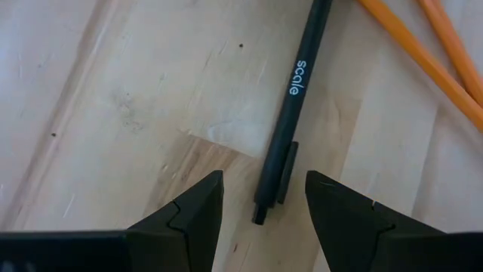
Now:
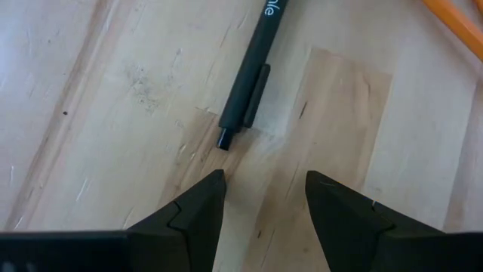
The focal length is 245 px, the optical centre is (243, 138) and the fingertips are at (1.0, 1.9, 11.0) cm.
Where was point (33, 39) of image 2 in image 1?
[24, 63]
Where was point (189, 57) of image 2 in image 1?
[172, 82]
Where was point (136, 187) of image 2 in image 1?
[121, 203]
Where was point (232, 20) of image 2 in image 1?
[213, 47]
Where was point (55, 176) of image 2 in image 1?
[43, 193]
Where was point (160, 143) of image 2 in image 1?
[144, 163]
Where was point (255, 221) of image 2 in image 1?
[232, 237]
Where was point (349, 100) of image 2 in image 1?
[321, 121]
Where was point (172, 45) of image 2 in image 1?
[155, 71]
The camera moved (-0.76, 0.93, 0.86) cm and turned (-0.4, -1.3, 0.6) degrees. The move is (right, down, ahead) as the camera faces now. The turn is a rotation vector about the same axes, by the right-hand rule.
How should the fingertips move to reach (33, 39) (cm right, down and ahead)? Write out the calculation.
In image 1: (24, 63)
Lens distortion: small
Corrected for the turn = (24, 63) rotated by (0.4, 1.3, -0.6) degrees = (33, 65)
Shift in y = 65 − 39 = 26 px
Pixels from centre = 65 − 138 = -73 px
Depth = (focal length × move down − pixels from centre × move ahead) / shift = (245 × 0.93 − (-73) × 0.86) / 26 = (227.85 − (-62.78)) / 26 = 290.63 / 26 = 11.2 cm
Right of the camera = (x − centre x) × depth / focal length = (33 − 243) × 11.2 / 245 = -9.6 cm
Down from the camera = (y − centre y) × depth / focal length = (39 − 138) × 11.2 / 245 = -4.5 cm
Offset = (right, down, depth) − fingertips = (-9.6, -4.5, 11.2) − (1.0, 1.9, 11.0) = (-10.6, -6.4, 0.2) cm
Would the fingertips close on that exact spot? no
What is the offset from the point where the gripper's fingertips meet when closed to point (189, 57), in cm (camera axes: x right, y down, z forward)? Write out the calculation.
In image 1: (172, 82)
Lens distortion: small
Corrected for the turn = (172, 82) rotated by (0.4, 1.3, -0.6) degrees = (177, 81)
Shift in y = 81 − 57 = 24 px
Pixels from centre = 81 − 138 = -57 px
Depth = (focal length × move down − pixels from centre × move ahead) / shift = (245 × 0.93 − (-57) × 0.86) / 24 = (227.85 − (-49.02)) / 24 = 276.87 / 24 = 11.5 cm
Right of the camera = (x − centre x) × depth / focal length = (189 − 243) × 11.5 / 245 = -2.5 cm
Down from the camera = (y − centre y) × depth / focal length = (57 − 138) × 11.5 / 245 = -3.8 cm
Offset = (right, down, depth) − fingertips = (-2.5, -3.8, 11.5) − (1.0, 1.9, 11.0) = (-3.5, -5.7, 0.5) cm
Would the fingertips close on that exact spot? no
